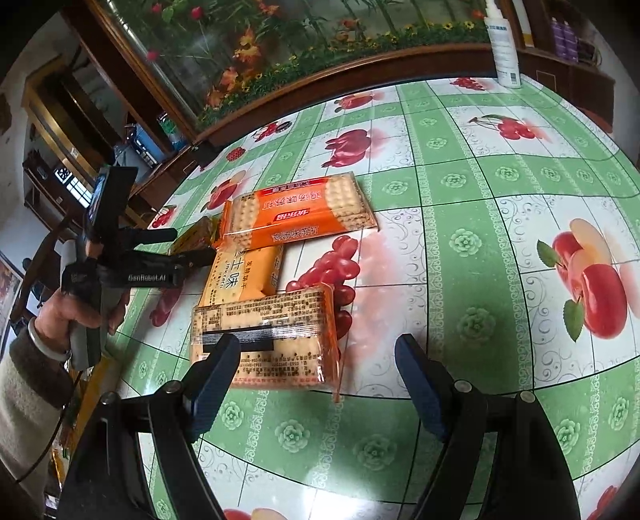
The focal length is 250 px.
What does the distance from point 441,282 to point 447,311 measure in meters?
0.019

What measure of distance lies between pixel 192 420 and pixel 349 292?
0.379 feet

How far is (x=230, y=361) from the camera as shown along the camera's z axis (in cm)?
9.8

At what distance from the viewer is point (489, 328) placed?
10.3 centimetres

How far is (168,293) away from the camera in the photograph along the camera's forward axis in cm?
25.6

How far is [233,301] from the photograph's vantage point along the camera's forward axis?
0.554 ft

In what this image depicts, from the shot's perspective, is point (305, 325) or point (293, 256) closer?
point (305, 325)

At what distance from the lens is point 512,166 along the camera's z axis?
147mm

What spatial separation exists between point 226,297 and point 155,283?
0.221ft

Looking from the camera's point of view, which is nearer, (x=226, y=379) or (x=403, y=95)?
(x=226, y=379)

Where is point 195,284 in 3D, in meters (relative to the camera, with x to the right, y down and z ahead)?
(-0.129, 0.015, 0.238)

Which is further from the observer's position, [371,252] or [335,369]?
[371,252]

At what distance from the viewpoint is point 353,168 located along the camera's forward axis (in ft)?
0.765

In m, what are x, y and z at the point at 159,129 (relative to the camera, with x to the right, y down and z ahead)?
(-0.964, -0.855, 1.090)

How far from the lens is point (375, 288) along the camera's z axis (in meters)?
0.148

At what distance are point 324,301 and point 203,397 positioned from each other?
78mm

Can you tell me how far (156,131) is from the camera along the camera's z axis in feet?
3.549
